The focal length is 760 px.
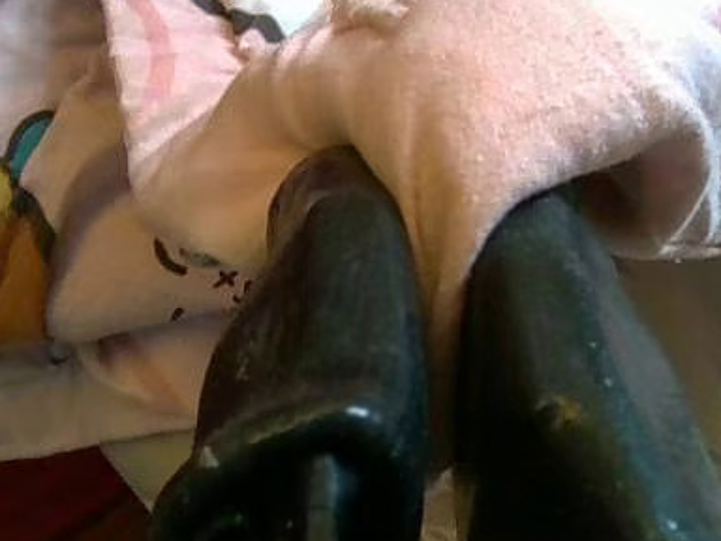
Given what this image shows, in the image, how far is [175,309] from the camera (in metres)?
0.248

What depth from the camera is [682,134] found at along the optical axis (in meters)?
0.070

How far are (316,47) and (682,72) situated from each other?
0.047 metres

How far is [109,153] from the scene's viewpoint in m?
0.244

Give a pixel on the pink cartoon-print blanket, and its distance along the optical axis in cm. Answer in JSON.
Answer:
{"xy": [552, 25], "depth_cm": 6.9}

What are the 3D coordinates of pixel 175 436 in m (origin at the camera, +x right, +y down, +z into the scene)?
(-0.064, 0.058, 0.272)

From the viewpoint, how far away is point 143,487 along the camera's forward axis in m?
0.291

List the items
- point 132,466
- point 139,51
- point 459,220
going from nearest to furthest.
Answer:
1. point 459,220
2. point 139,51
3. point 132,466

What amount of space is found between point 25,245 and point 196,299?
0.181 feet

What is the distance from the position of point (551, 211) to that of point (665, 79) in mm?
20

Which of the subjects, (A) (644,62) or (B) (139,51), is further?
(B) (139,51)

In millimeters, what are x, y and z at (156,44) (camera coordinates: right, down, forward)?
(-64, -72, 236)

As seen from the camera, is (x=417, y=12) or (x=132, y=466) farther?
(x=132, y=466)

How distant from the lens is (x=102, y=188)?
243mm

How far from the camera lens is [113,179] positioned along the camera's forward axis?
24.4 cm

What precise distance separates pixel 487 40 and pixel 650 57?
0.016 metres

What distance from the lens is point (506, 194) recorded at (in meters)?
0.062

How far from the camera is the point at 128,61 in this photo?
22.9cm
